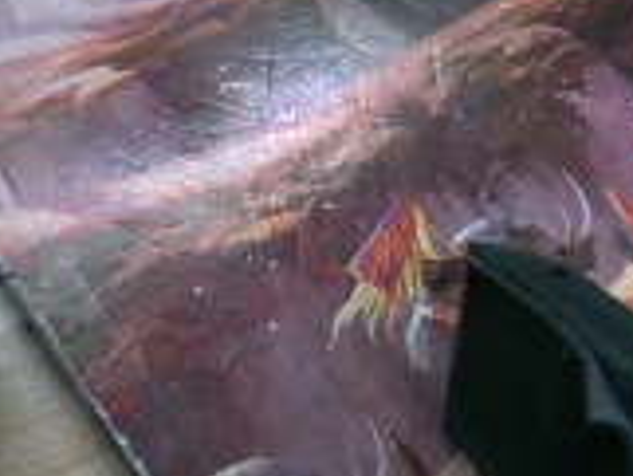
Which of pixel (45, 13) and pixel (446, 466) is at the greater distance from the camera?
Pixel (45, 13)
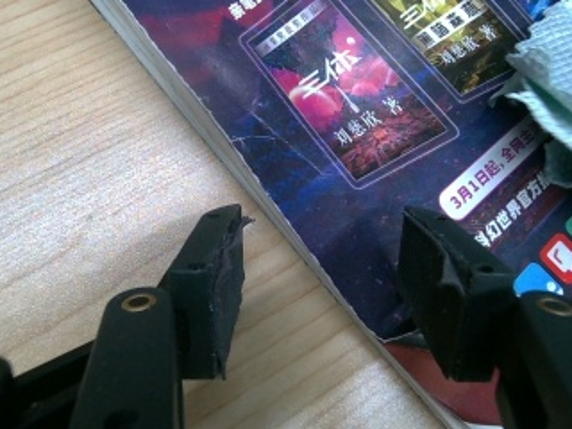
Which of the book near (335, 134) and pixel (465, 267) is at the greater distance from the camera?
The book near (335, 134)
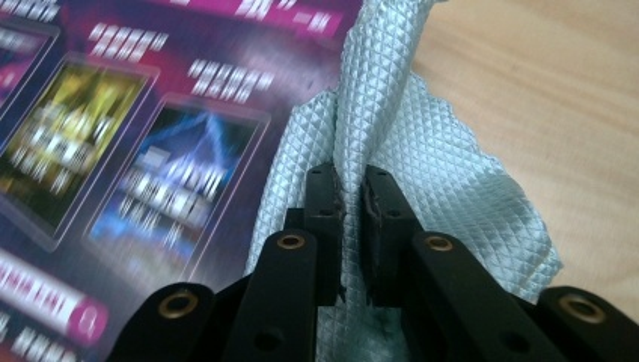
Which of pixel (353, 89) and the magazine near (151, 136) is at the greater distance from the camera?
The magazine near (151, 136)
